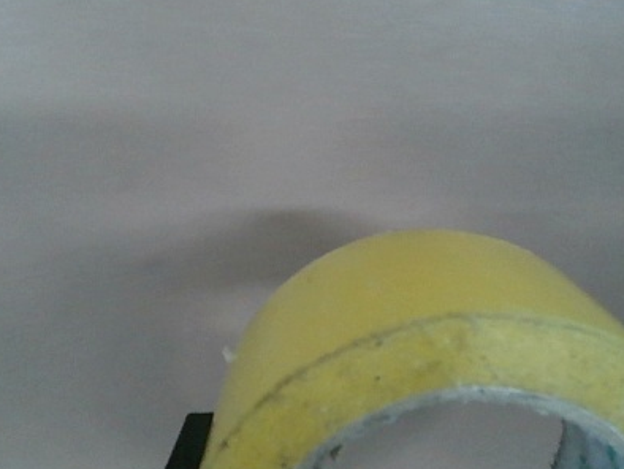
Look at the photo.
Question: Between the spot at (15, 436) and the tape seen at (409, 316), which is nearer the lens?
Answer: The closer one is the tape seen at (409, 316).

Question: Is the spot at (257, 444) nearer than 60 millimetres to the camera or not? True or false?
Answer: false

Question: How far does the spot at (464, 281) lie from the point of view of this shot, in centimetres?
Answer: It's roughly 12.1 centimetres from the lens.

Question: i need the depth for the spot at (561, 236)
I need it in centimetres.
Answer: 22.7 centimetres or so.

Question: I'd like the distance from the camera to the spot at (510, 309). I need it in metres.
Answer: Looks like 0.108 metres.

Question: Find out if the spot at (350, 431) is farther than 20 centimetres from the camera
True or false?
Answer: false

